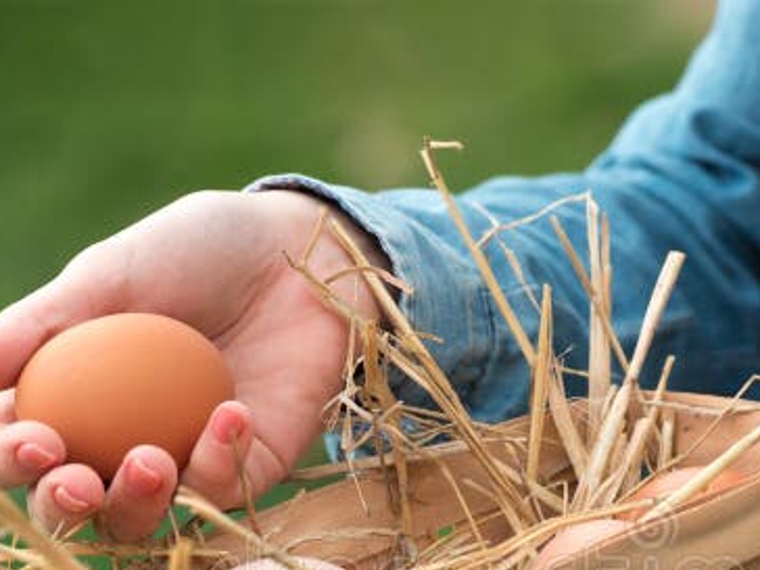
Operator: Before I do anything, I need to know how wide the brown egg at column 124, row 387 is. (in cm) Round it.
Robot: 4 cm
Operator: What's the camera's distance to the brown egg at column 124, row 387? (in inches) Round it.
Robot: 31 in
